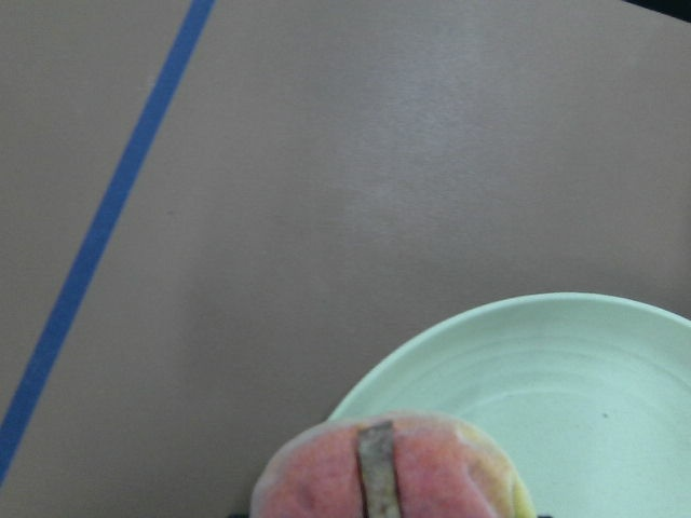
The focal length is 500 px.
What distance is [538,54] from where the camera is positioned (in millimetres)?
242

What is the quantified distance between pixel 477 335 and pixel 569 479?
7.2 cm

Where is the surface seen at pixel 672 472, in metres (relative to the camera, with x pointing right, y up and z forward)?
(0.136, -0.090, 0.207)

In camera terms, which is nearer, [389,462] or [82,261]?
[389,462]

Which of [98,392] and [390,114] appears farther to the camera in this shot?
[390,114]

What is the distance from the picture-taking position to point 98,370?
20.3cm

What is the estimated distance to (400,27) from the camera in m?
0.24

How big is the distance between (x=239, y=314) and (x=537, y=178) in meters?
0.15

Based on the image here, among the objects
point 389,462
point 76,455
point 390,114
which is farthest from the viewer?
point 390,114

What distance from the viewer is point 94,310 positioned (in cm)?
20.7

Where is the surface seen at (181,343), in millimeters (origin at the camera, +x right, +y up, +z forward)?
(-68, -36, 207)

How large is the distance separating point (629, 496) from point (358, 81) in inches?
8.48

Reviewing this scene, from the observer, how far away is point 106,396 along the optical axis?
0.20 metres

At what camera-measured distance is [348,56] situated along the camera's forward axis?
0.767 ft

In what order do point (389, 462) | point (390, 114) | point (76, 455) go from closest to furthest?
point (389, 462), point (76, 455), point (390, 114)

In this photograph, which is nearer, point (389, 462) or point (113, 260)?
point (389, 462)

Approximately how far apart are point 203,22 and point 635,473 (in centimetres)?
27.5

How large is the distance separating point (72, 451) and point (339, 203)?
149 millimetres

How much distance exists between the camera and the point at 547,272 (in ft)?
0.73

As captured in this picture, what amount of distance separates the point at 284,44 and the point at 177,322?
0.444ft

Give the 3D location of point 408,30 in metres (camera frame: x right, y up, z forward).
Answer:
(0.030, 0.109, 0.239)

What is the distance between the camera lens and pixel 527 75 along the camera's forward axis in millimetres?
239

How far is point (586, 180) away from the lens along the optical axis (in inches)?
9.14
